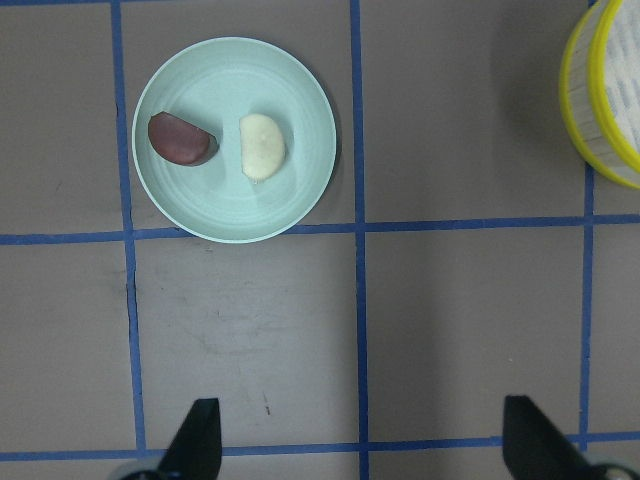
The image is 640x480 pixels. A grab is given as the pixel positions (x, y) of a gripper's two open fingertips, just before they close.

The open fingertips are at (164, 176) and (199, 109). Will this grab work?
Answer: Yes

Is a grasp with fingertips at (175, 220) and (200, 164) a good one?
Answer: No

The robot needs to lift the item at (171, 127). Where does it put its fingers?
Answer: [[172, 173], [197, 116]]

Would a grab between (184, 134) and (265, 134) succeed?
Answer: No

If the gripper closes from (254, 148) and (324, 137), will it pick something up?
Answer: No

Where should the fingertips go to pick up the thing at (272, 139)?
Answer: [[234, 152], [297, 148]]

